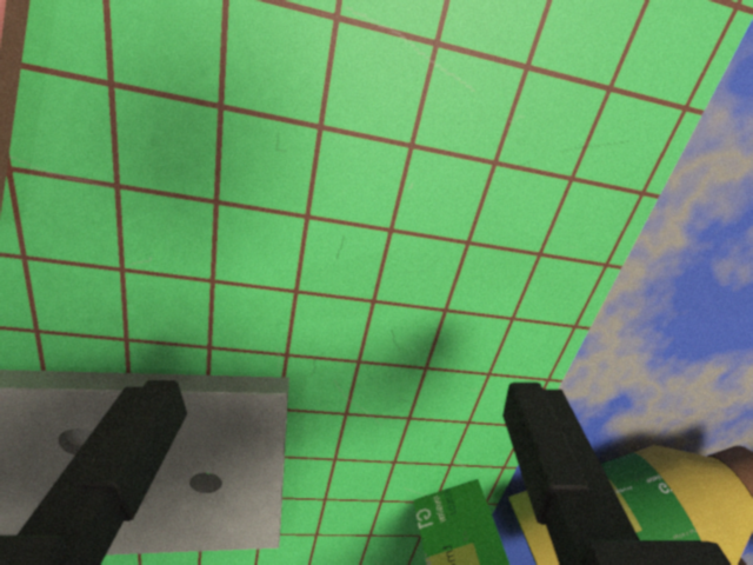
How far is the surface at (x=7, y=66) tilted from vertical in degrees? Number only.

0

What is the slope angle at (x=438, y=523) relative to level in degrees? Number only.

90

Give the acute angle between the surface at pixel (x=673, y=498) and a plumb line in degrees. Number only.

19

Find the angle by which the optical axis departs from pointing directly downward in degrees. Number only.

29

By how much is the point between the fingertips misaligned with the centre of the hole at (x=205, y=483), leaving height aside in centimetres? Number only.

9.1

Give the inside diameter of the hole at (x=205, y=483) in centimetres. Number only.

1.3

